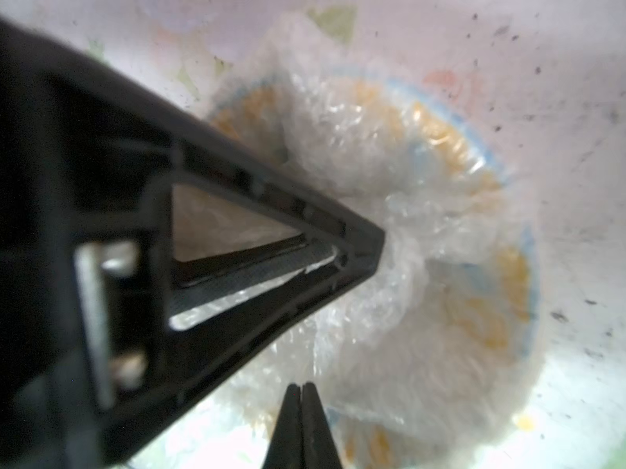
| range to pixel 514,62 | 4.1 inches |
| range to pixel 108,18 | 6.1 inches |
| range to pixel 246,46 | 5.2 inches |
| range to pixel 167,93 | 6.0 inches |
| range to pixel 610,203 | 3.9 inches |
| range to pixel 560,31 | 3.8 inches |
